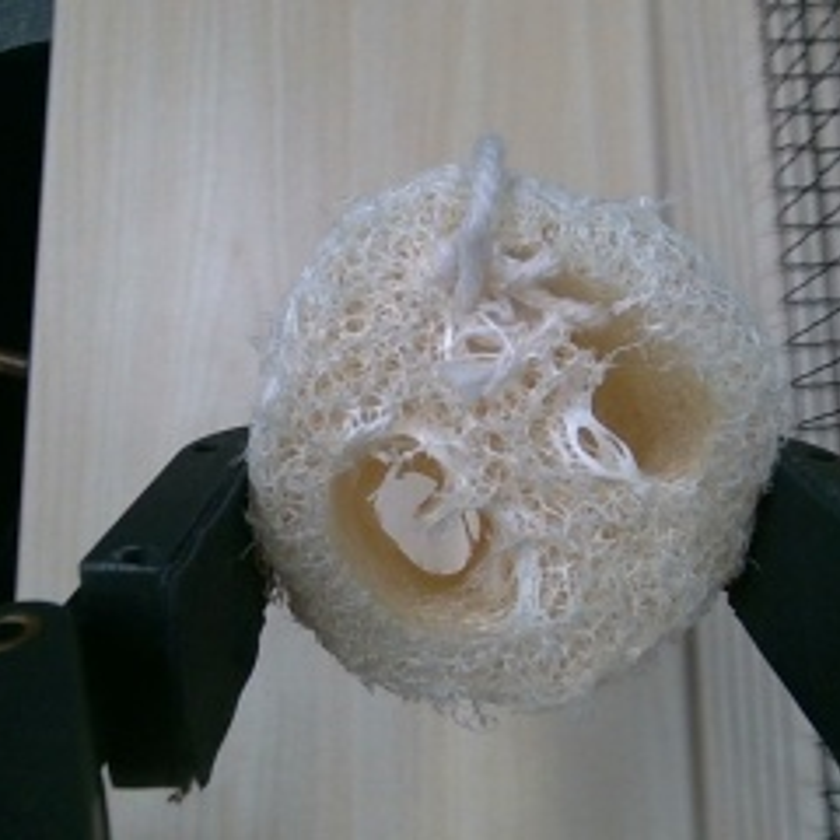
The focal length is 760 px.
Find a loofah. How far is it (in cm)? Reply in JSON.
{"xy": [516, 421], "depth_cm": 7.0}
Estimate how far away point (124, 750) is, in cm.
7.0
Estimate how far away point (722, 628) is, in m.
0.23
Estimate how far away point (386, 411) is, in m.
0.07
